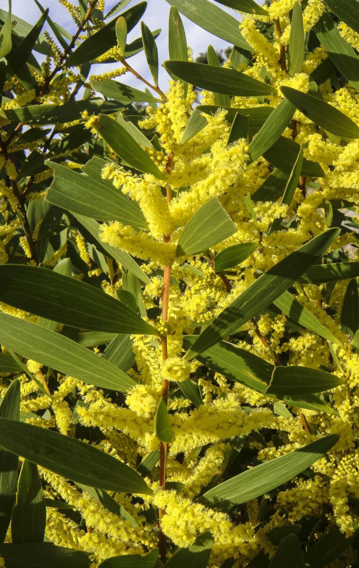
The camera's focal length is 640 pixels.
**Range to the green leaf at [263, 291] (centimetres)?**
38.8 centimetres

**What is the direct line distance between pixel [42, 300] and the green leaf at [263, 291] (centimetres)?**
13.1 centimetres

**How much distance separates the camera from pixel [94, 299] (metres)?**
0.383 metres

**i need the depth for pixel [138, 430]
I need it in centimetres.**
41.0 centimetres

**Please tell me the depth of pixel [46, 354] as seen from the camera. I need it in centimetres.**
40.6 centimetres

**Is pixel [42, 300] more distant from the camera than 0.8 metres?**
No

